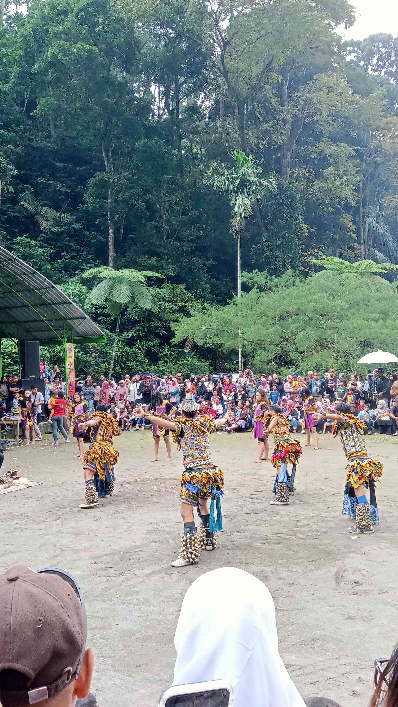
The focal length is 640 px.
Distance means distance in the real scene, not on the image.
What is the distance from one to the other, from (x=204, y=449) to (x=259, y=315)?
1669 centimetres

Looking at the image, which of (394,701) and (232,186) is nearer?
(394,701)

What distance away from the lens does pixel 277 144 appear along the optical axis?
37496 mm

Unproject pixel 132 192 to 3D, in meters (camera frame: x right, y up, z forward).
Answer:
(-3.27, 7.94, 31.72)

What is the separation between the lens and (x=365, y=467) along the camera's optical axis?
302 inches

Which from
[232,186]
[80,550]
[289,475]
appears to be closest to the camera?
[80,550]

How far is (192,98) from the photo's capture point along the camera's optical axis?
124ft

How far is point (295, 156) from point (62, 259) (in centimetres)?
1556

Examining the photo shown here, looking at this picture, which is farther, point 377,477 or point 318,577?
point 377,477

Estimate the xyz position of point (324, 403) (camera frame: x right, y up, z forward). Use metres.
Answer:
(3.45, -1.39, 17.82)

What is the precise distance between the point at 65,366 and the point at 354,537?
1397cm

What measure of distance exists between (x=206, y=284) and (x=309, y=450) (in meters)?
18.4

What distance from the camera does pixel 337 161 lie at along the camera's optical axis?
123 ft

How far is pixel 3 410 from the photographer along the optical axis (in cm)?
1778

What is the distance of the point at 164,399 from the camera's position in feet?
63.6

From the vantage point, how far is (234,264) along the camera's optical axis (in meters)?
36.0

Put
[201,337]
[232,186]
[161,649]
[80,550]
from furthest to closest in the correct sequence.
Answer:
[232,186]
[201,337]
[80,550]
[161,649]

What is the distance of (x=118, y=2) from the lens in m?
31.7

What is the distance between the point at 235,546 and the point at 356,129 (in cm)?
3745

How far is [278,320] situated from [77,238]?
1415 centimetres

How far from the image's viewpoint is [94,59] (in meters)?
30.7

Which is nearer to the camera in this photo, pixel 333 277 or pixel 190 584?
pixel 190 584

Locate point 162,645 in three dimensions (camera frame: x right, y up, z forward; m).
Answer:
(-0.27, -2.17, 4.75)
